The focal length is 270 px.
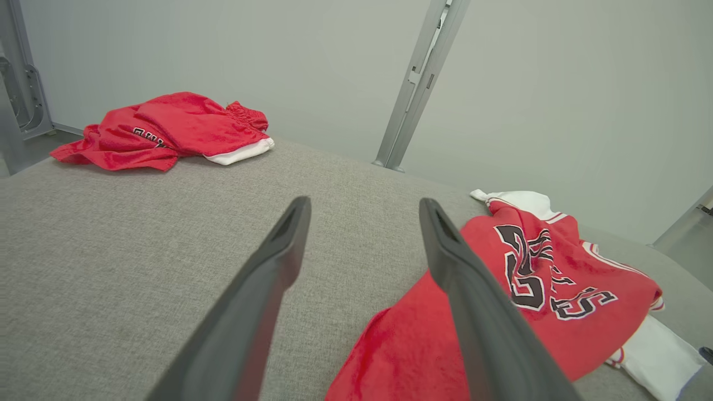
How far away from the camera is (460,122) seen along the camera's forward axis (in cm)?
70.9

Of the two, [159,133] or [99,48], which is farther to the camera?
[99,48]

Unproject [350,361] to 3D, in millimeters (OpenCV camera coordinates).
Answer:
(-4, 106, 167)

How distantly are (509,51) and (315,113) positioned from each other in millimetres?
488

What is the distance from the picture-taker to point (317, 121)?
732 millimetres

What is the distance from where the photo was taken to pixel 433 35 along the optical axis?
61.4cm

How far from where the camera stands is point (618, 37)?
587 millimetres

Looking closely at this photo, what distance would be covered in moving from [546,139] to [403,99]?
40.2 cm

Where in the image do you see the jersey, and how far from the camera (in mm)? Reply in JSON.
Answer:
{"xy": [534, 289], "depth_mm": 265}

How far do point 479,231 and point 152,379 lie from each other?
0.305 metres

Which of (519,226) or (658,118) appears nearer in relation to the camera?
(519,226)

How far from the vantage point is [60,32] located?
0.638 metres

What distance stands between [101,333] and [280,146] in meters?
0.309

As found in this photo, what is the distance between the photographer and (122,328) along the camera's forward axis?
16.0cm

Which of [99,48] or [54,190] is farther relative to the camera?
[99,48]

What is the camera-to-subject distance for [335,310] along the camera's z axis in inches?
8.20

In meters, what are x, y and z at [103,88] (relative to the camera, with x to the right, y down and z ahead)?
(-0.687, -0.281, 0.710)

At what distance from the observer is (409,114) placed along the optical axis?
0.708 m
